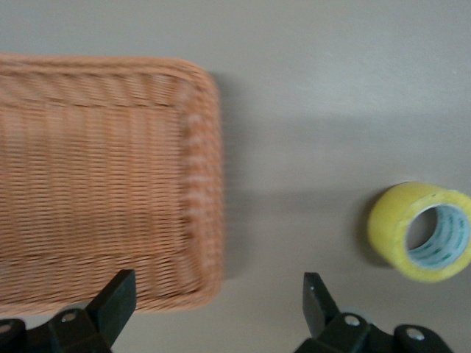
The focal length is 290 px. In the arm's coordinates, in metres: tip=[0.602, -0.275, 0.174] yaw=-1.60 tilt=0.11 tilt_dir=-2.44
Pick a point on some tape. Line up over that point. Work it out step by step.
Tape: pixel (437, 260)
Spot straight below the gripper: (218, 224)
Offset right in the image ≈ 0.259 m
Offset up in the image ≈ -0.069 m
Image right, in the arm's axes = (cos(yaw), sin(yaw)) = (cos(-1.60), sin(-1.60)) = (-0.029, -1.000)
Image up, in the arm's axes = (-sin(yaw), cos(yaw)) = (1.000, -0.029)
Move = offset right × image right + offset up × image up = 0.259 × (-0.029, -1.000) + (-0.069) × (1.000, -0.029) = (-0.077, -0.257) m
New position = tip + move = (0.602, -0.275) + (-0.077, -0.257) = (0.525, -0.532) m
Length of the move = √((-0.077)² + (-0.257)²) = 0.268 m
Lined up before the move (within 0.02 m)? 0.268 ≥ 0.02, so no
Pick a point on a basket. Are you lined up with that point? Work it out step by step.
Basket: pixel (112, 168)
Spot straight below the gripper: (218, 224)
Offset right in the image ≈ -0.115 m
Offset up in the image ≈ 0.050 m
Image right, in the arm's axes = (cos(yaw), sin(yaw)) = (cos(-1.60), sin(-1.60)) = (-0.029, -1.000)
Image up, in the arm's axes = (-sin(yaw), cos(yaw)) = (1.000, -0.029)
Move = offset right × image right + offset up × image up = -0.115 × (-0.029, -1.000) + 0.050 × (1.000, -0.029) = (0.053, 0.114) m
New position = tip + move = (0.602, -0.275) + (0.053, 0.114) = (0.655, -0.161) m
Length of the move = √(0.053² + 0.114²) = 0.126 m
Lined up (within 0.02 m)? 0.126 ≥ 0.02, so no
